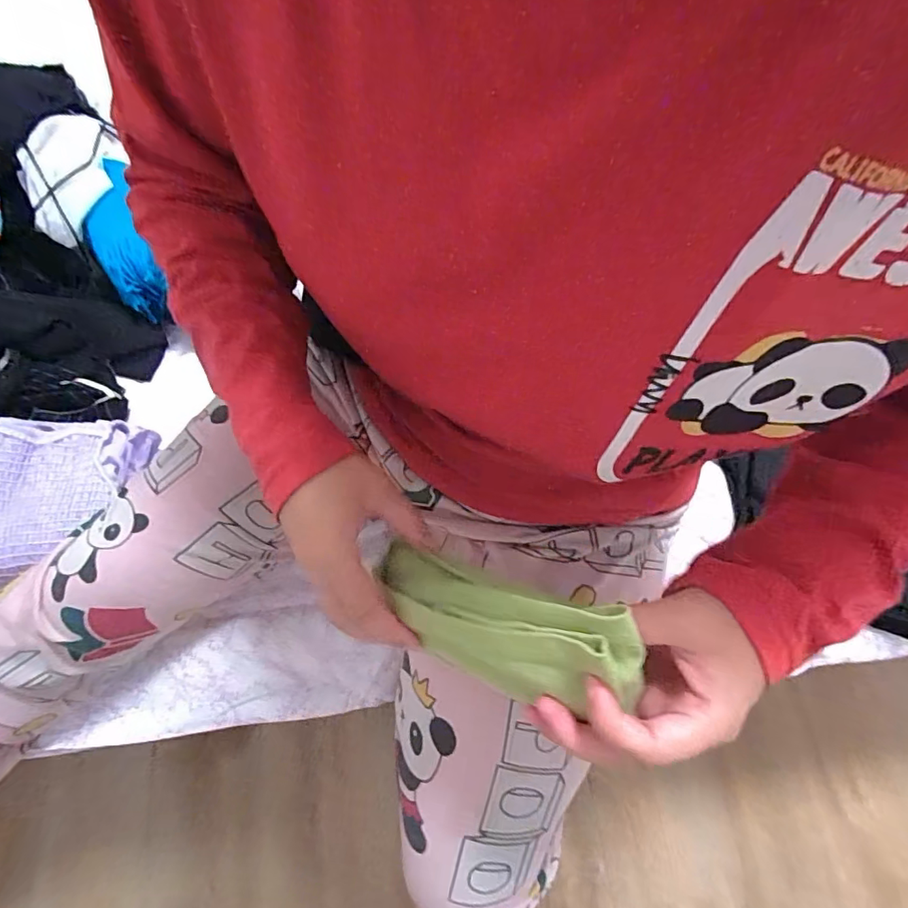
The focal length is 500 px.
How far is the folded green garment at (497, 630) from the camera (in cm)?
26.2
